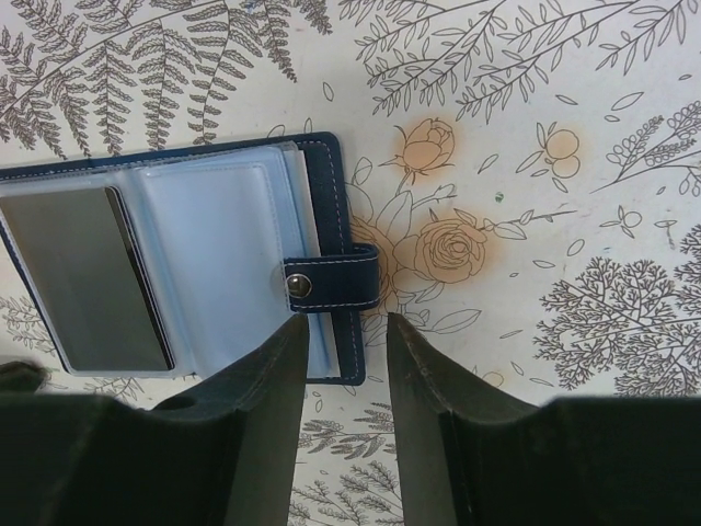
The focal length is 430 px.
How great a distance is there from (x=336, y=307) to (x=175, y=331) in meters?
0.077

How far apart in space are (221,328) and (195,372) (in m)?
0.033

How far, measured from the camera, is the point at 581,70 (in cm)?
13.3

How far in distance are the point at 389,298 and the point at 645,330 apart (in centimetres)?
9.8

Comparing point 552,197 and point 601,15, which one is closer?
point 601,15

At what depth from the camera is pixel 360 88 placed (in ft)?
0.480

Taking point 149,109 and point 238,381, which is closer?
point 238,381

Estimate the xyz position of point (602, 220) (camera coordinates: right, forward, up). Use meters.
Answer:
(0.088, 0.149, 0.016)

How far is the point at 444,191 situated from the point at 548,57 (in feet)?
0.171

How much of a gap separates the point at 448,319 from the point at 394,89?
9.0cm

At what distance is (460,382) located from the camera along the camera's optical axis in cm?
8.6

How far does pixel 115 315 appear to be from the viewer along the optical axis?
0.186 meters

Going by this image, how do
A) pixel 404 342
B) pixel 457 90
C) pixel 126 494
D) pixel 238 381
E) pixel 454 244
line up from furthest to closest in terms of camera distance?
pixel 454 244 > pixel 457 90 > pixel 404 342 > pixel 238 381 > pixel 126 494

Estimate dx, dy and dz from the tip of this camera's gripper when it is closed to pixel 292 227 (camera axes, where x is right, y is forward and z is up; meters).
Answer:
(-0.020, 0.008, 0.034)

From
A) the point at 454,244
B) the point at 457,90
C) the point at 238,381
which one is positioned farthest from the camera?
the point at 454,244

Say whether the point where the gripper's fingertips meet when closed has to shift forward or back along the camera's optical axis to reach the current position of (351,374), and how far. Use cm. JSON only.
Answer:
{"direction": "forward", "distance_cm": 3.3}

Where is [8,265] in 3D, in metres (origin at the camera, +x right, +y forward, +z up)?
(-0.163, 0.202, 0.001)

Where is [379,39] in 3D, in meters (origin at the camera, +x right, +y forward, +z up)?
(0.009, 0.139, 0.074)

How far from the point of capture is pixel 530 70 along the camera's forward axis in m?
0.136

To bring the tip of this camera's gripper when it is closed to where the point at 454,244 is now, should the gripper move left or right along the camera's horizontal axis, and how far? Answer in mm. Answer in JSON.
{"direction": "right", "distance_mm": 40}

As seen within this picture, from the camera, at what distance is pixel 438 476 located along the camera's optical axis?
6.1 cm

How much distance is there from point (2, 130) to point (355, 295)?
16.1cm

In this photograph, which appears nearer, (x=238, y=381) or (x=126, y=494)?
(x=126, y=494)

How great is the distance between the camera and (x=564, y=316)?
165 mm

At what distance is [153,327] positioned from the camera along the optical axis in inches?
7.31

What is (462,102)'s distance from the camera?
14.3 centimetres

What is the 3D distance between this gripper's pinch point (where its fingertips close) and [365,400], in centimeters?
6.4
